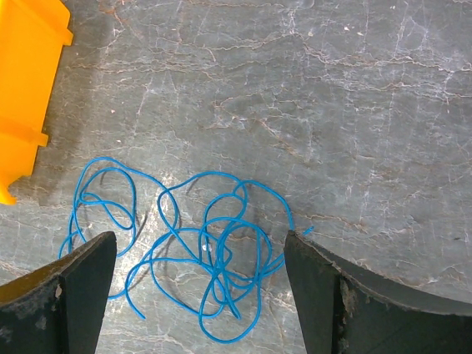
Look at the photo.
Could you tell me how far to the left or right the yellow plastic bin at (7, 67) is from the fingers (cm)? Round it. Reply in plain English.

Approximately 13 cm left.

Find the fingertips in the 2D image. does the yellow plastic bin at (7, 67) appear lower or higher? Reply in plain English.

The yellow plastic bin at (7, 67) is higher in the 2D image.

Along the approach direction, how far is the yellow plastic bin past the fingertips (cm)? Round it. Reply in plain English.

Approximately 14 cm.

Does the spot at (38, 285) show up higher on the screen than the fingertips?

No.

